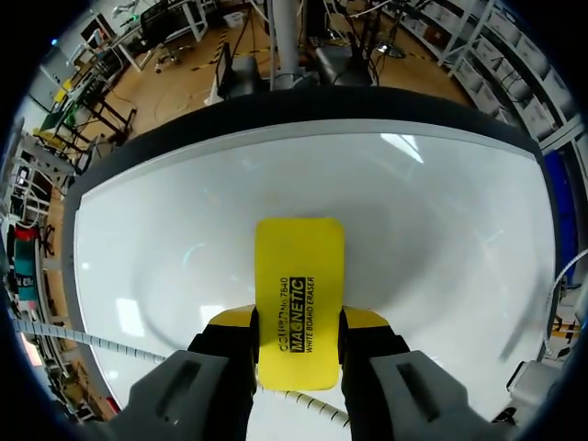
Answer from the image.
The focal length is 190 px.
Operator: Of pixel column 271, row 319 and pixel column 144, row 294, which lies nearer to the camera? Use a full sentence.
Robot: From the camera's viewpoint, the closer of pixel column 271, row 319 and pixel column 144, row 294 is pixel column 271, row 319.
Operator: Camera-to-pixel column 437, row 236 range? Report lengths in cm. Use a full sentence.
Robot: Pixel column 437, row 236 is at a depth of 12.8 cm.
Operator: What is the depth value of pixel column 430, row 205? Report lengths in cm. Use a full sentence.
Robot: Pixel column 430, row 205 has a depth from the camera of 13.2 cm.
Operator: Quick check: how far is pixel column 292, row 206 from pixel column 271, row 319? Report lengths in cm. Use a full sentence.
Robot: Going straight from pixel column 292, row 206 to pixel column 271, row 319 covers 7.7 cm.
Operator: What's the depth to pixel column 160, row 361? Report lengths in cm. Use a full sentence.
Robot: Pixel column 160, row 361 has a depth from the camera of 11.5 cm.
Operator: Estimate how far pixel column 144, row 294 lies from pixel column 437, row 236 in the physical scene. Report lengths in cm. Use a full sentence.
Robot: Pixel column 437, row 236 and pixel column 144, row 294 sit about 25.9 cm from each other.
